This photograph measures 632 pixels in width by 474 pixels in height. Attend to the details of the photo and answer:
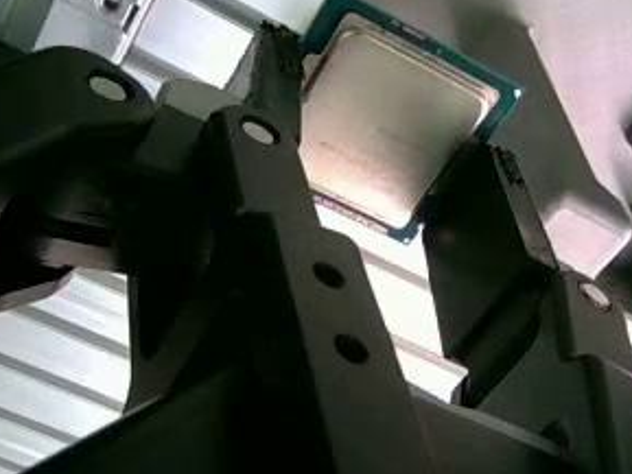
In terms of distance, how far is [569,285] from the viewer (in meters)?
0.120

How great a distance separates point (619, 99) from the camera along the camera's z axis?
0.368 meters

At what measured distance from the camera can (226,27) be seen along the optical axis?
0.359 meters

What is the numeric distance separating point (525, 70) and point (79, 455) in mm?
276

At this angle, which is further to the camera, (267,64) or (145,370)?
(267,64)

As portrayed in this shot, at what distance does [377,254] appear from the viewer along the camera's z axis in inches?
16.81

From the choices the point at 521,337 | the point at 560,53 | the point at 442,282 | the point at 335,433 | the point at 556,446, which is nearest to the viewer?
the point at 335,433

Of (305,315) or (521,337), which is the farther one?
(521,337)

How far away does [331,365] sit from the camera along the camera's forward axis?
0.259ft

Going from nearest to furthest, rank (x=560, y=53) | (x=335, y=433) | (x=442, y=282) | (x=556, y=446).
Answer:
(x=335, y=433) < (x=556, y=446) < (x=442, y=282) < (x=560, y=53)

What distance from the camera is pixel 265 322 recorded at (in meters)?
0.087

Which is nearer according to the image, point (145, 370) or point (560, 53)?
point (145, 370)

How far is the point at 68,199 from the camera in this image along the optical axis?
0.109 meters

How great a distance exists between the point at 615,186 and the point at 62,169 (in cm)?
33.5

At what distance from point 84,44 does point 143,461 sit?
0.430 feet

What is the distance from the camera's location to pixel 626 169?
0.388 m

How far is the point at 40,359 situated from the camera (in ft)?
1.545

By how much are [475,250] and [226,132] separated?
0.155 ft

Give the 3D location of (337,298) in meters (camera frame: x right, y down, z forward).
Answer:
(0.002, 0.006, 0.088)

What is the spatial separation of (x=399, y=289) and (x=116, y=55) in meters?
0.274

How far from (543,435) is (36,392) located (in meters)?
0.428

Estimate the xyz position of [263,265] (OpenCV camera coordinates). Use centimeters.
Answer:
(-0.6, 0.3, 9.1)

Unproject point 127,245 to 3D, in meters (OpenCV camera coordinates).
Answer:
(-0.025, 0.001, 0.114)
